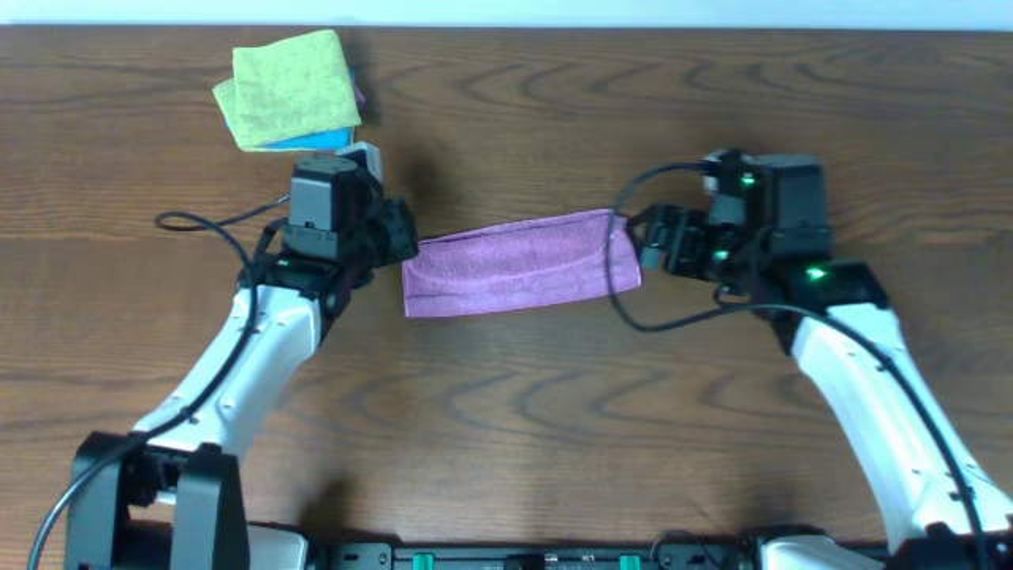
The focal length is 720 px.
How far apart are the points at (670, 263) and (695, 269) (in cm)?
3.0
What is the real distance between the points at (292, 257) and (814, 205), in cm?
45.2
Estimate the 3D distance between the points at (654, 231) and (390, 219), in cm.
27.0
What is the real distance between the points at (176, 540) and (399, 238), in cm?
39.7
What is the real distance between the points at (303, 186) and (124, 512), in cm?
29.0
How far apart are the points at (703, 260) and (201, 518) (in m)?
0.491
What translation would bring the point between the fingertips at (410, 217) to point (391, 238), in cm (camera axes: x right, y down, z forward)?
-0.7, 3.1, -9.8
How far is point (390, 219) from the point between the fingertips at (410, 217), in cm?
10.6
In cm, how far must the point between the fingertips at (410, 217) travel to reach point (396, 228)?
10.6
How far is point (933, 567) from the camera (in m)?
0.395
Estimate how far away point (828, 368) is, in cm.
52.3
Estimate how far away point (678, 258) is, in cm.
70.4
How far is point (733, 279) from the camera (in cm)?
67.0
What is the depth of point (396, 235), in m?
0.755
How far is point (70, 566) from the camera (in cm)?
42.6
